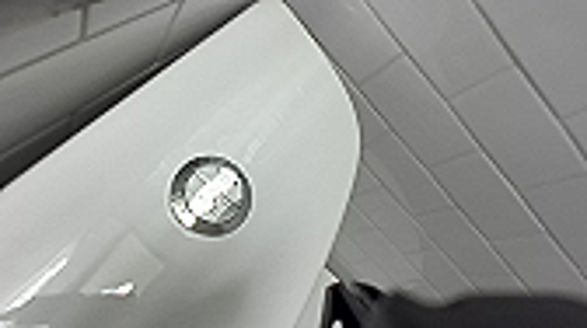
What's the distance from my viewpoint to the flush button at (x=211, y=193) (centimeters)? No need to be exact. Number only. 23
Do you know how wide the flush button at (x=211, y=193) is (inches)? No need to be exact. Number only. 2
